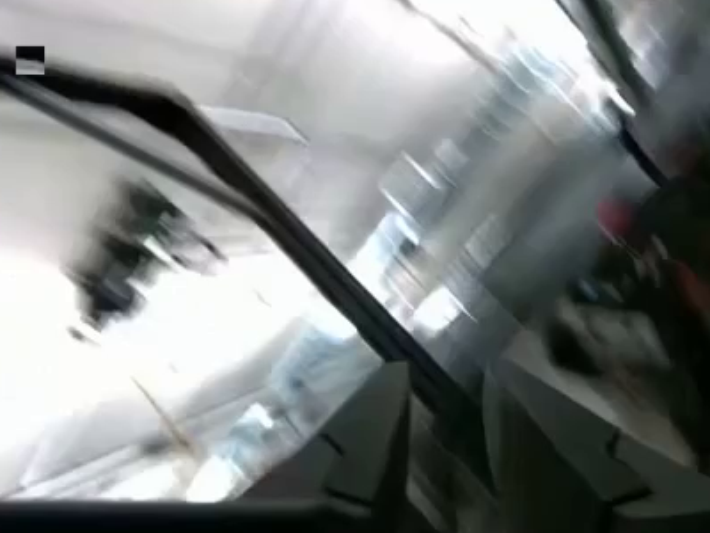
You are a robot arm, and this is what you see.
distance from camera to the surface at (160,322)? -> 3.38 m or so.
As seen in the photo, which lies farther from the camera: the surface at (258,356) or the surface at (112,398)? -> The farther one is the surface at (258,356).
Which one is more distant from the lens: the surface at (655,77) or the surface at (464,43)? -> Looks like the surface at (464,43).
